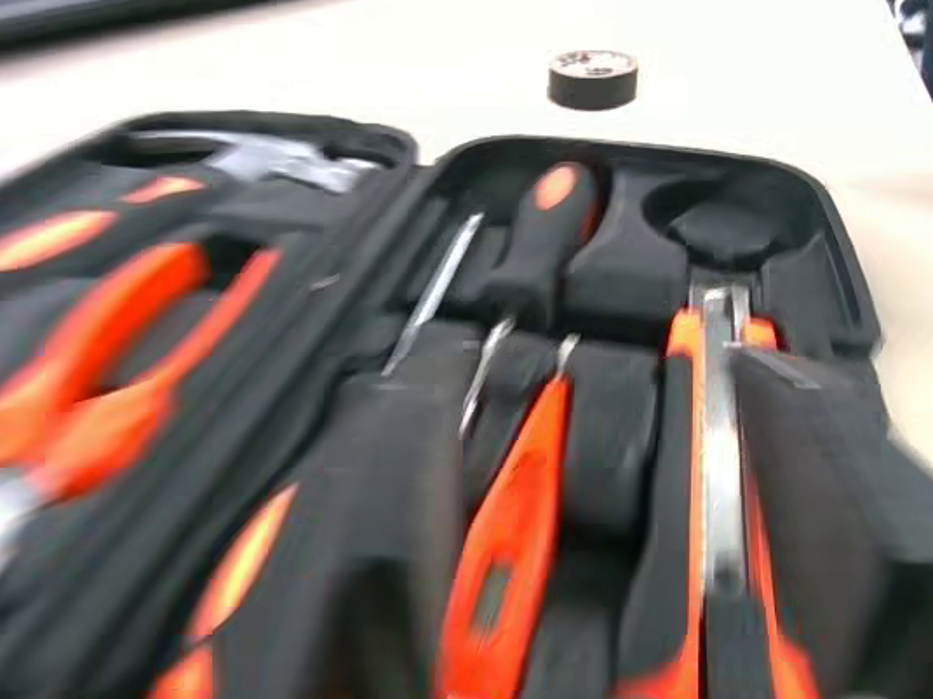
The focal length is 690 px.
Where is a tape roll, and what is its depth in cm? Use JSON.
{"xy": [594, 80], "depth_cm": 36.2}
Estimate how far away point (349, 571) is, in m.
0.072
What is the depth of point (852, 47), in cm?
43.7
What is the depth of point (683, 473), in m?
0.147
